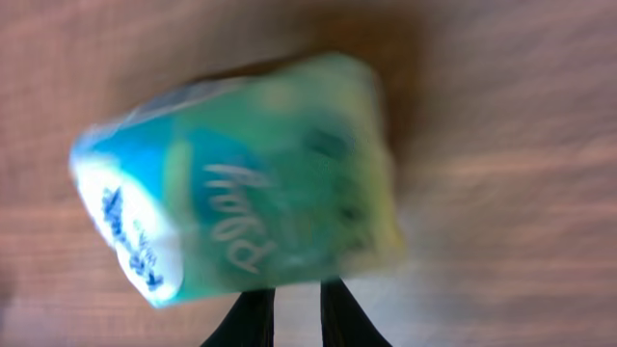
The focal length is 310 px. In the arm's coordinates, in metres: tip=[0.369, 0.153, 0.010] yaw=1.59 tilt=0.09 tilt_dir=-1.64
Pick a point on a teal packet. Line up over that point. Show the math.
Teal packet: at (234, 184)
Where the gripper would land: (309, 252)
Offset right in the image ≈ -0.016 m
Offset up in the image ≈ 0.037 m
Image right, in the arm's axes = (cos(yaw), sin(yaw)) = (cos(1.59), sin(1.59)) = (-0.019, 1.000)
Image up, in the arm's axes = (-sin(yaw), cos(yaw)) = (-1.000, -0.019)
Move = offset right × image right + offset up × image up = -0.016 × (-0.019, 1.000) + 0.037 × (-1.000, -0.019) = (-0.037, -0.017) m
Goal = tip + move = (0.369, 0.153) + (-0.037, -0.017) = (0.332, 0.136) m
Distance to move = √((-0.037)² + (-0.017)²) = 0.041 m
Lined up already (within 0.02 m)? 0.041 ≥ 0.02, so no
